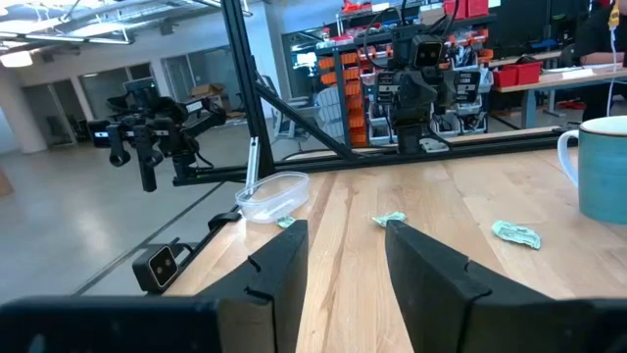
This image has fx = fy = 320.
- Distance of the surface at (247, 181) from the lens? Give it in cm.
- 73.1 cm.
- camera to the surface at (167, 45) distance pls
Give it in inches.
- 198.2 in.
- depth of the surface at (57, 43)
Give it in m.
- 4.876 m.
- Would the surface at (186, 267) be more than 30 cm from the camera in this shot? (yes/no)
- Yes.
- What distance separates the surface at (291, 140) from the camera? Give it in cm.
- 357.8 cm.
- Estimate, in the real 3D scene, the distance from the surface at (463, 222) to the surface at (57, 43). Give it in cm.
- 649.4 cm.
